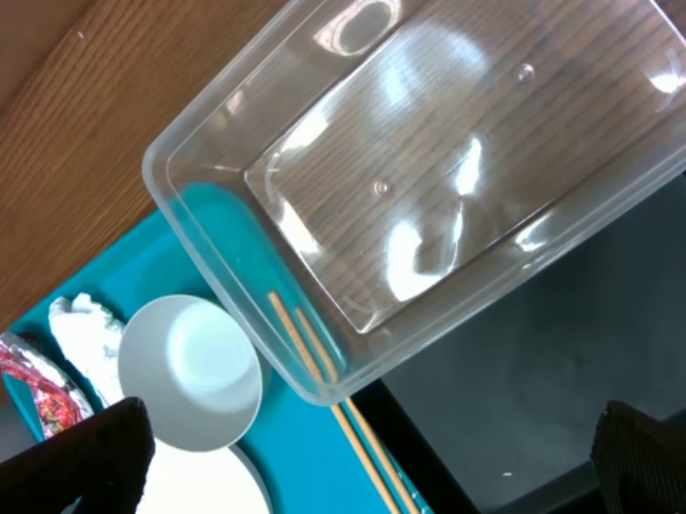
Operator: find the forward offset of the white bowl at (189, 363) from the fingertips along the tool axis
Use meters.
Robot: ~0.241 meters
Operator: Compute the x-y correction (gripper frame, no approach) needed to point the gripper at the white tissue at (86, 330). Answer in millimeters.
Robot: 239 millimeters to the left, 146 millimeters down
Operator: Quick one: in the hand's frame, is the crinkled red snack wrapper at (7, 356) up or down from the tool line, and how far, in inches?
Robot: 6.7 inches down
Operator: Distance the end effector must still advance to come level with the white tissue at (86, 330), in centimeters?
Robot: ~25.0 centimeters
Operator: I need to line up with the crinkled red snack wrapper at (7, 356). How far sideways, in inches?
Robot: 12.3 inches to the left
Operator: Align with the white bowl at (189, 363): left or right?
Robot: left
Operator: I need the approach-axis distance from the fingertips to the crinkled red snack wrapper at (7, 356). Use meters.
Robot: ~0.247 meters
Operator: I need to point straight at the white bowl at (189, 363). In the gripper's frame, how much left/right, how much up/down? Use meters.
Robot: 0.153 meters to the left, 0.172 meters down
